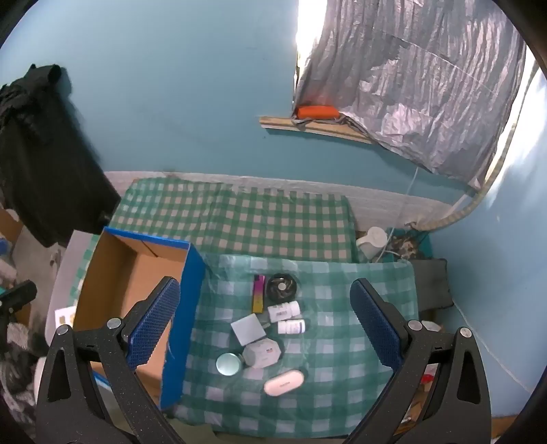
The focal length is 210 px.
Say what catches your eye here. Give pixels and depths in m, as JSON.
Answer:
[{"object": "pink-white case", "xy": [283, 382], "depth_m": 0.289}, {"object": "yellow-purple lighter", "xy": [258, 294], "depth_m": 0.397}, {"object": "white hexagonal jar", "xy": [262, 352], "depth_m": 0.324}, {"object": "round tin", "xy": [228, 363], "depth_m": 0.282}, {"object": "grey square tile", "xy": [247, 328], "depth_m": 0.347}, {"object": "dark cushion", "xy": [432, 283], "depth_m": 0.873}]

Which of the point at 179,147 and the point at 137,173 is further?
the point at 137,173

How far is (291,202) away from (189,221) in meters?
0.459

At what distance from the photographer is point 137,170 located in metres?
0.989

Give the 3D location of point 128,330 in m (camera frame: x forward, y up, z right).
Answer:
(0.062, -0.043, -0.054)

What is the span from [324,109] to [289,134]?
6.41 inches

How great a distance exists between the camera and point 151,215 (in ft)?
3.012

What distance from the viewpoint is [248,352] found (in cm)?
32.8

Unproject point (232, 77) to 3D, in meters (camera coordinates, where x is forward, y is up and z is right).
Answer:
(0.554, 0.458, -0.102)

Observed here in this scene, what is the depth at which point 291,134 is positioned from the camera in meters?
0.724

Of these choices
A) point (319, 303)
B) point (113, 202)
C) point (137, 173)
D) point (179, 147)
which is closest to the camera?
point (319, 303)

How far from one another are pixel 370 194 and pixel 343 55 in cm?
64.9

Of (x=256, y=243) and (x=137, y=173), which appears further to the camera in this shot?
(x=137, y=173)

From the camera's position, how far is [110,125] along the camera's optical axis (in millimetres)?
720

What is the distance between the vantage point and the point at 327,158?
2.613ft

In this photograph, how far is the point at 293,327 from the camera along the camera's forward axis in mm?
346

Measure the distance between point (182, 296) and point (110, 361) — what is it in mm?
288

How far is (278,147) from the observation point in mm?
786
